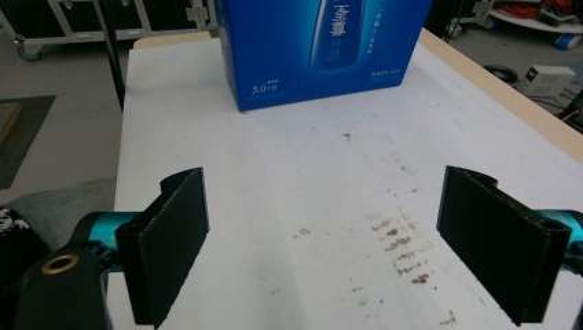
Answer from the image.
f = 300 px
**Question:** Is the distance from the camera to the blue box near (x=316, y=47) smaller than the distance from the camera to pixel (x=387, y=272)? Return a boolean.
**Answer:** False

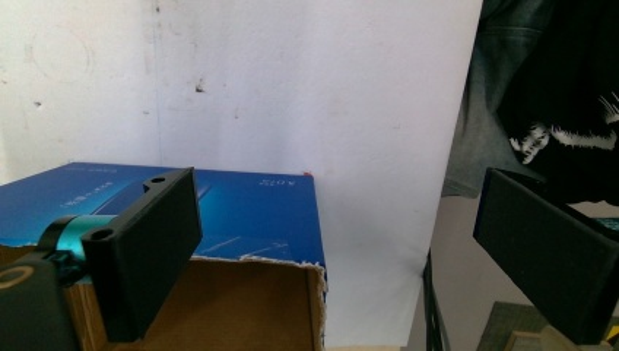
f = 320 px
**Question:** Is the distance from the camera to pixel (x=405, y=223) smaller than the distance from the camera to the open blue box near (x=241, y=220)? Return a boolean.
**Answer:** False

